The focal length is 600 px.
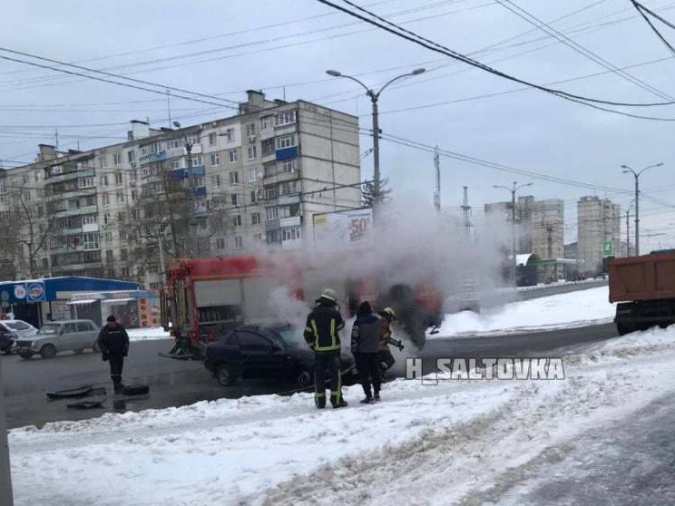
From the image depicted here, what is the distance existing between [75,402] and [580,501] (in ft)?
34.2

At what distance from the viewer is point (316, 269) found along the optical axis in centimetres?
1440

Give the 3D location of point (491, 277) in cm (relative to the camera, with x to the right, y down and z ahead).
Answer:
(393, 64, 1532)

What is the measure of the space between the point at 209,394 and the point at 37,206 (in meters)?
53.4

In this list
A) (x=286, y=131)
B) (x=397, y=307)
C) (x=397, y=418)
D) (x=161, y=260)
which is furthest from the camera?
(x=286, y=131)

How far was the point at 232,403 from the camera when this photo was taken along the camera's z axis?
9.49 meters

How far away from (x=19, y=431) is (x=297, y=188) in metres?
43.3

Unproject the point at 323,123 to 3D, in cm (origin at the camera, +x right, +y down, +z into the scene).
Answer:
(-122, -1122, 5207)

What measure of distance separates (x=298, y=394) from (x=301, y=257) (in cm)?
539

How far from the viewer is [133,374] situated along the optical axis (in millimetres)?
16501

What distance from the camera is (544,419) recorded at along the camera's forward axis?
724 cm

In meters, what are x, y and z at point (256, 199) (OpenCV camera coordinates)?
(-7.25, -4.82, 53.62)

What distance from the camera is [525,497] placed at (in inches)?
191

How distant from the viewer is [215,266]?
16.2 metres

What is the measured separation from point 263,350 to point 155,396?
7.92ft

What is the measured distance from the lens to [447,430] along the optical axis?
664 cm

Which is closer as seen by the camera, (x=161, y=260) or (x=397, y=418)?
(x=397, y=418)

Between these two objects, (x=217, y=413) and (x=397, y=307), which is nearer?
(x=217, y=413)

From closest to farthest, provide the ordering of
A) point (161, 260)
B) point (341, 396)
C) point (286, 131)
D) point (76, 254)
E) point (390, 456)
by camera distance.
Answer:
point (390, 456) < point (341, 396) < point (161, 260) < point (286, 131) < point (76, 254)

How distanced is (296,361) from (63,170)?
6360 centimetres

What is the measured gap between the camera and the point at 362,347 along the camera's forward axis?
8913 mm

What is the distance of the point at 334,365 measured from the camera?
8539 mm
